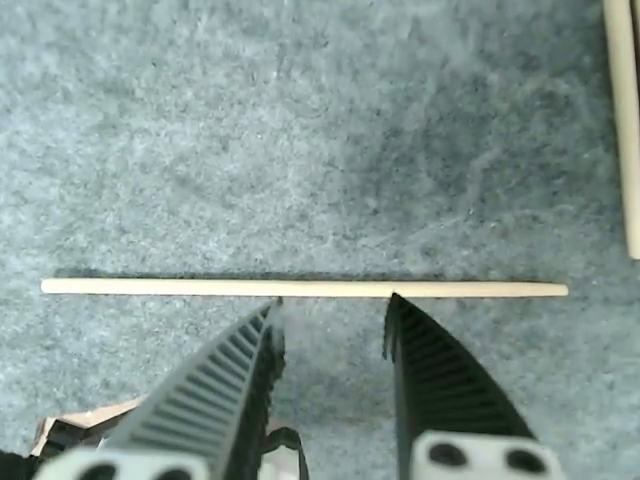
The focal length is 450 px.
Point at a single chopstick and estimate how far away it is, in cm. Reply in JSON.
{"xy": [301, 287], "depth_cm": 17.2}
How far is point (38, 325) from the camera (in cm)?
18.4
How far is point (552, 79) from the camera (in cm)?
13.4
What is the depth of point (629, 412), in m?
0.208
